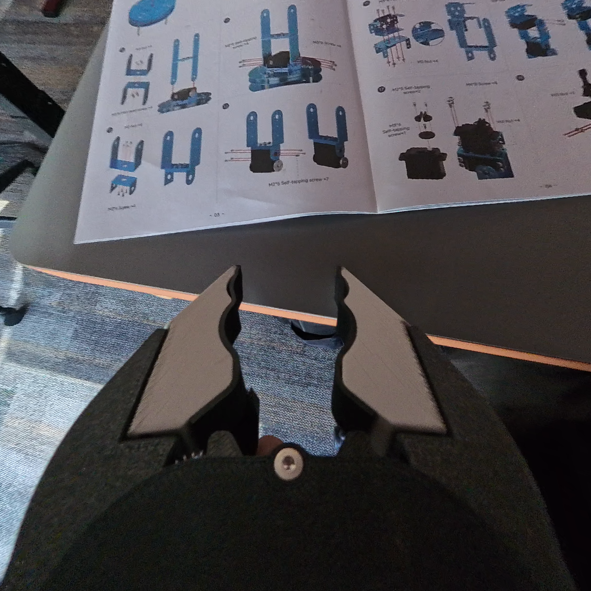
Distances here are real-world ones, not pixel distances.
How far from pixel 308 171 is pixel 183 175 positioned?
0.290 ft

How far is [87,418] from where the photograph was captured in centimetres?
6.3

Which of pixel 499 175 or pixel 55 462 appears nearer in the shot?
pixel 55 462

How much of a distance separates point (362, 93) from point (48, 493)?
0.813 feet

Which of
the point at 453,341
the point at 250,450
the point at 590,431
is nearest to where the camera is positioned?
the point at 250,450

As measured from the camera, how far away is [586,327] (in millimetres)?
144

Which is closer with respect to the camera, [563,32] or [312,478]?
[312,478]

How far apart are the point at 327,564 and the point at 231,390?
4.0 centimetres

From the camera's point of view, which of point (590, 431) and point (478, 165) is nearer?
point (478, 165)

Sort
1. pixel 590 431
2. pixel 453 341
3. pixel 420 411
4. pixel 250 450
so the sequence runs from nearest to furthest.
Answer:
1. pixel 420 411
2. pixel 250 450
3. pixel 453 341
4. pixel 590 431

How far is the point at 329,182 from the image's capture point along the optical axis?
0.17 metres

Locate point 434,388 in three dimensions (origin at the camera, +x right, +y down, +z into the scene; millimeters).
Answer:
(38, 25, 72)

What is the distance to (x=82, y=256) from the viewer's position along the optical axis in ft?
0.59

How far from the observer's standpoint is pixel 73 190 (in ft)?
0.64

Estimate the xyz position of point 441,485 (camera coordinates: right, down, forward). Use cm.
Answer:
(2.7, 3.5, 4.9)

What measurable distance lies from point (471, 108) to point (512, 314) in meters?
0.14

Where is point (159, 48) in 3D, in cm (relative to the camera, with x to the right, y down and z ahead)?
(-11.3, -20.6, 21.6)

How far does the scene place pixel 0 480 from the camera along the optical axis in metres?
0.87

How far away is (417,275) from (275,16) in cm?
22.6

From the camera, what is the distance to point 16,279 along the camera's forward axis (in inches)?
41.24

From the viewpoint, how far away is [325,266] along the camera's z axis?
0.540 ft

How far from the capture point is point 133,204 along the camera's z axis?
18.5 centimetres

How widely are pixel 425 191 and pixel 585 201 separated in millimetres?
93
